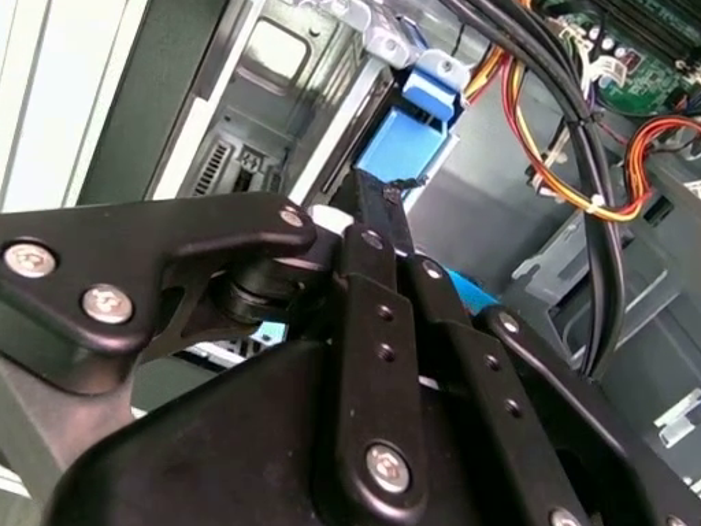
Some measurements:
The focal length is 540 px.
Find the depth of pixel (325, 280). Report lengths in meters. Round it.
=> 0.12
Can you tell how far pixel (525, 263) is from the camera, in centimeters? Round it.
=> 32
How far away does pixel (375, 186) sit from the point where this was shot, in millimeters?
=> 158
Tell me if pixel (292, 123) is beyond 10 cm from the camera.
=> yes
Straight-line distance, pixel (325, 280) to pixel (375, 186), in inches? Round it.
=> 2
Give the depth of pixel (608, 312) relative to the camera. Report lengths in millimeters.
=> 263
